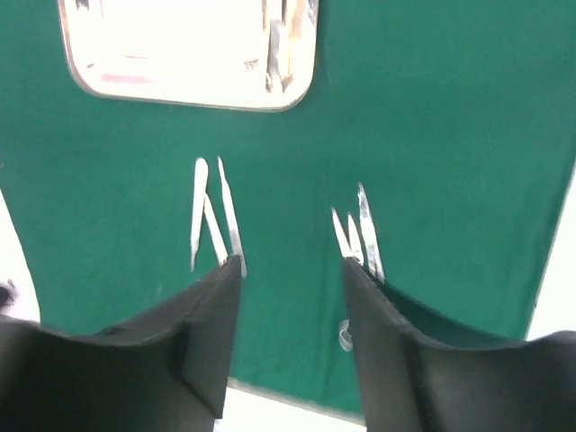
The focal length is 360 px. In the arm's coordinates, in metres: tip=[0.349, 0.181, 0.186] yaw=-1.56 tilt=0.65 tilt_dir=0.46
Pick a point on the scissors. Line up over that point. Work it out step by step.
Scissors: at (351, 249)
Spot straight below the gripper: (356, 185)
Error right in the image: about -0.002 m
Error up in the image: about -0.061 m
Image right, in the arm's axes = (cos(yaw), sin(yaw)) = (cos(-1.56), sin(-1.56)) = (0.011, -1.000)
Image up, in the arm's axes = (-sin(yaw), cos(yaw)) = (1.000, 0.011)
Move = error right * image right + error up * image up = -0.002 * (0.011, -1.000) + (-0.061) * (1.000, 0.011) = (-0.061, 0.001) m
Goal = tip + move = (0.349, 0.181) + (-0.061, 0.001) = (0.288, 0.182) m
Length of the move = sqrt((-0.061)^2 + 0.001^2) = 0.061 m
Lined up before the move (within 0.02 m)? 0.061 >= 0.02, so no
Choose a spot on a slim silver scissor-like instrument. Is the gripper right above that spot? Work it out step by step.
Slim silver scissor-like instrument: at (201, 200)
Spot straight below the gripper: (356, 185)
Error right in the image: about -0.155 m
Error up in the image: about -0.025 m
Image right, in the arm's axes = (cos(yaw), sin(yaw)) = (cos(-1.56), sin(-1.56)) = (0.011, -1.000)
Image up, in the arm's axes = (-sin(yaw), cos(yaw)) = (1.000, 0.011)
Move = error right * image right + error up * image up = -0.155 * (0.011, -1.000) + (-0.025) * (1.000, 0.011) = (-0.027, 0.155) m
Goal = tip + move = (0.349, 0.181) + (-0.027, 0.155) = (0.322, 0.336) m
Length of the move = sqrt((-0.027)^2 + 0.155^2) = 0.157 m
Lined up (within 0.02 m)? 0.157 >= 0.02, so no
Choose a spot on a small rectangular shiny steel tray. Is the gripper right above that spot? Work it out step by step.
Small rectangular shiny steel tray: at (240, 54)
Spot straight below the gripper: (356, 185)
Error right in the image: about -0.102 m
Error up in the image: about 0.107 m
Image right, in the arm's axes = (cos(yaw), sin(yaw)) = (cos(-1.56), sin(-1.56)) = (0.011, -1.000)
Image up, in the arm's axes = (-sin(yaw), cos(yaw)) = (1.000, 0.011)
Move = error right * image right + error up * image up = -0.102 * (0.011, -1.000) + 0.107 * (1.000, 0.011) = (0.106, 0.103) m
Goal = tip + move = (0.349, 0.181) + (0.106, 0.103) = (0.455, 0.284) m
Length of the move = sqrt(0.106^2 + 0.103^2) = 0.148 m
Lined up (within 0.02 m)? 0.148 >= 0.02, so no
